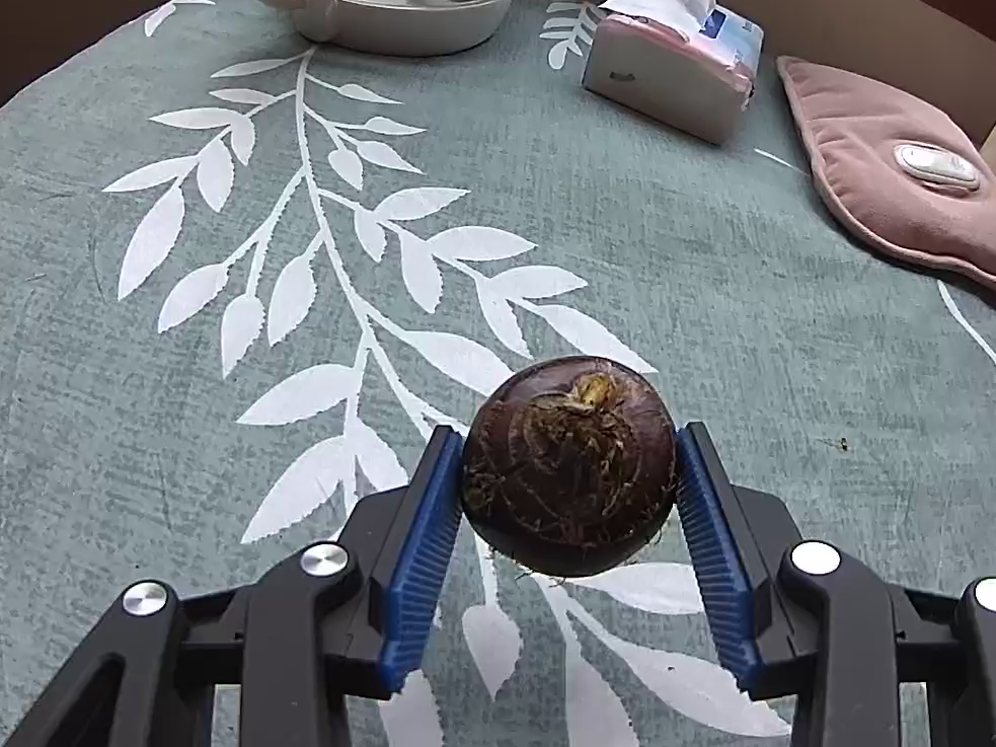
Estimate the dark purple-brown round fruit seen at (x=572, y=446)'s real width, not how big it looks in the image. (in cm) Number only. 3.8
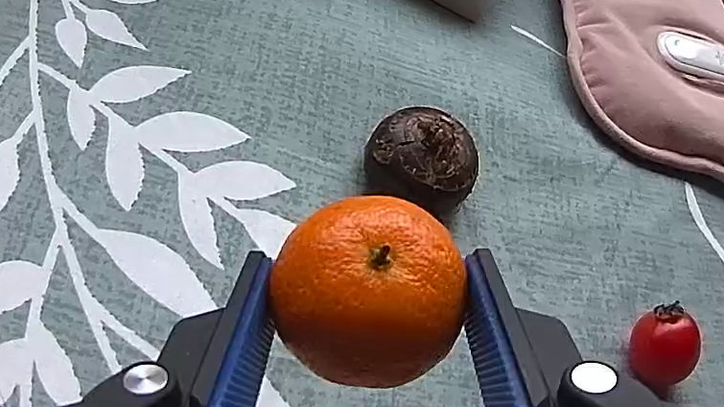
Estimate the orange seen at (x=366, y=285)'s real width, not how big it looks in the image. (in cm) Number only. 3.7
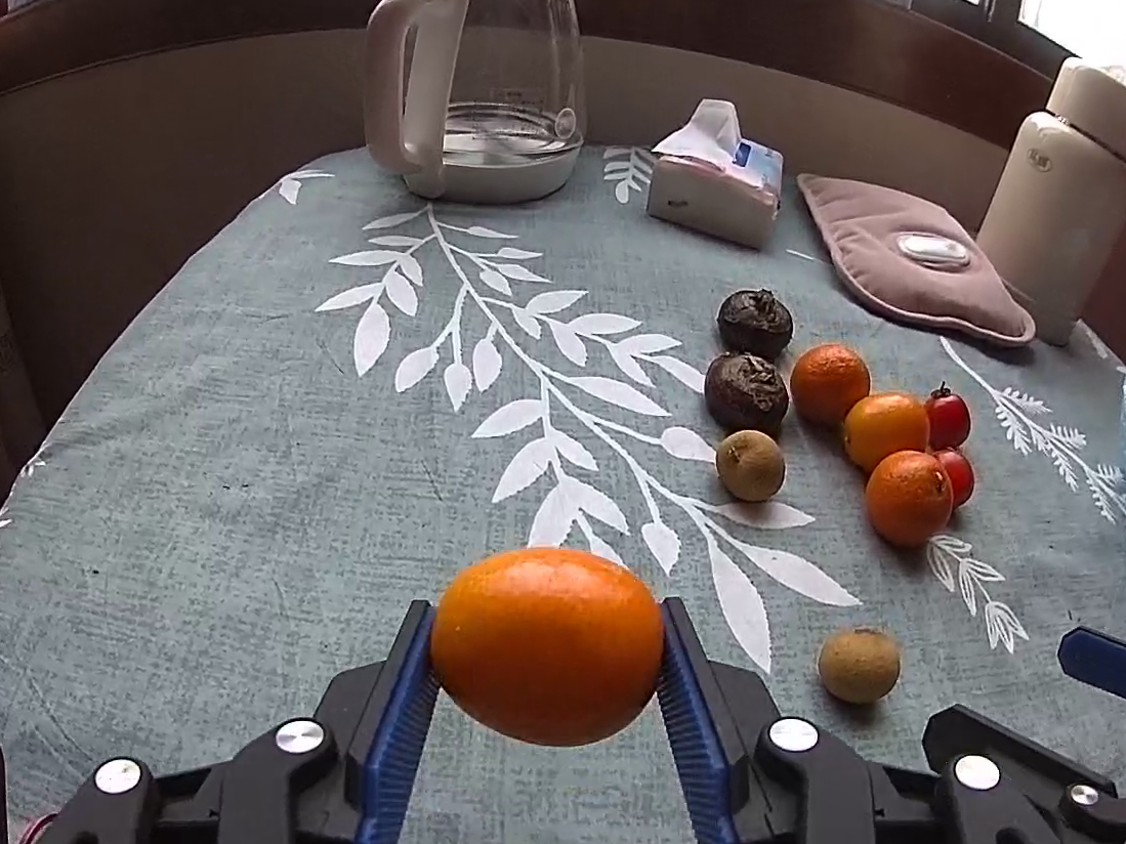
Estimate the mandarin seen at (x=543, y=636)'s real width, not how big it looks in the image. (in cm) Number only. 3.9
